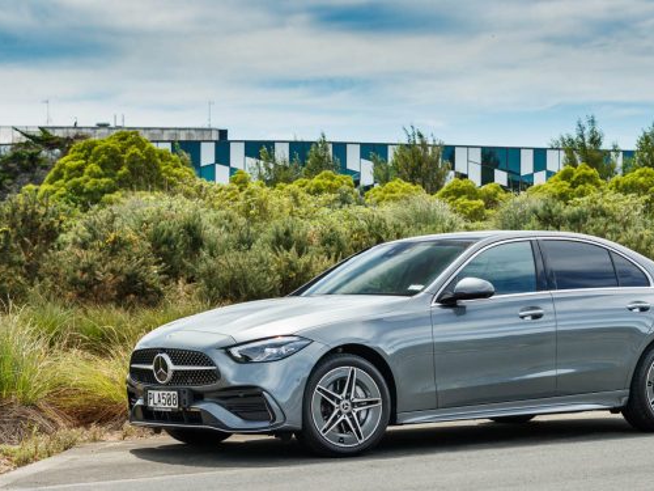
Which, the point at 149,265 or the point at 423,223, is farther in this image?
the point at 423,223

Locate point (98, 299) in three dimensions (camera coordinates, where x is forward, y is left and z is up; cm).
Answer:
(1826, 297, -70)

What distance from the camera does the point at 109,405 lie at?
485 inches

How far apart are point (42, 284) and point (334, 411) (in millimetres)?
9347

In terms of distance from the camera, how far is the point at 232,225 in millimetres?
23335

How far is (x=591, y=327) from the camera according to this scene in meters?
11.0

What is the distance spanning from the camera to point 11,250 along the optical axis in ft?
63.2

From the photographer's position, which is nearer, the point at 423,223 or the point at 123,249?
the point at 123,249

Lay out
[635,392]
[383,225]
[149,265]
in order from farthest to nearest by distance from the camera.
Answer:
[383,225], [149,265], [635,392]

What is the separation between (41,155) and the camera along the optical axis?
231ft

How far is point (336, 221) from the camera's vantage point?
24.7 m

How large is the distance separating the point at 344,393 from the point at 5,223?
11.1 meters

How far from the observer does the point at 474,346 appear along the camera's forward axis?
10.3 metres

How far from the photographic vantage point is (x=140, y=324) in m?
15.0

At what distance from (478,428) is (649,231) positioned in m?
13.0

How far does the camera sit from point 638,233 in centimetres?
2367

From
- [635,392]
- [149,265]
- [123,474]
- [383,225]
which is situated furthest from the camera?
[383,225]

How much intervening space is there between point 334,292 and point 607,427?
9.26 ft

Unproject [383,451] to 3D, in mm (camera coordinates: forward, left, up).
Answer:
(10299, -417, -1504)

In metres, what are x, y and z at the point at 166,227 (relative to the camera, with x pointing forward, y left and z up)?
(20.63, 2.35, 0.27)

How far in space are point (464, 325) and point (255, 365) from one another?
1.75 meters

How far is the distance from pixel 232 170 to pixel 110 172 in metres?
32.2

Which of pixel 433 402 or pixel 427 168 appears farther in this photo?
pixel 427 168
